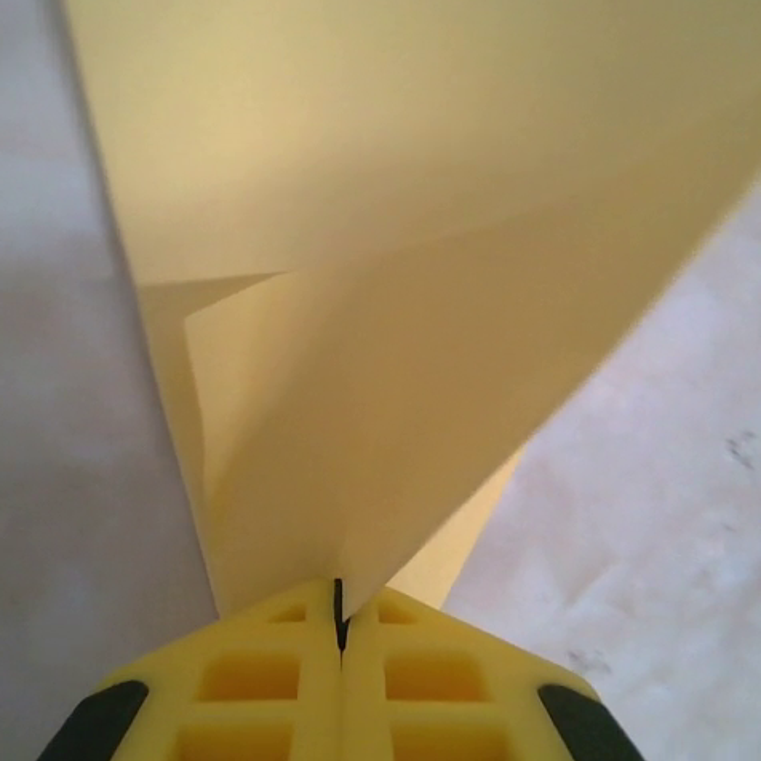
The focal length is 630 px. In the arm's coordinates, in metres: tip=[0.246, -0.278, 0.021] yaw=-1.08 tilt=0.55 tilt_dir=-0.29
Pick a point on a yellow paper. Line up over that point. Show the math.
Yellow paper: at (456, 189)
Spot straight below the gripper: (323, 597)
Gap right in the image: about 0.023 m
Gap up in the image: about 0.066 m
Image right, in the arm's axes = (cos(yaw), sin(yaw)) = (cos(-1.08), sin(-1.08)) = (0.471, -0.882)
Image up, in the arm's axes = (-sin(yaw), cos(yaw)) = (0.882, 0.471)
Move = gap right * image right + gap up * image up = 0.023 * (0.471, -0.882) + 0.066 * (0.882, 0.471) = (0.069, 0.011) m
New position = tip + move = (0.246, -0.278) + (0.069, 0.011) = (0.315, -0.267) m
Distance to move = sqrt(0.069^2 + 0.011^2) = 0.070 m
Lined up before the move (within 0.02 m)? 0.070 >= 0.02, so no
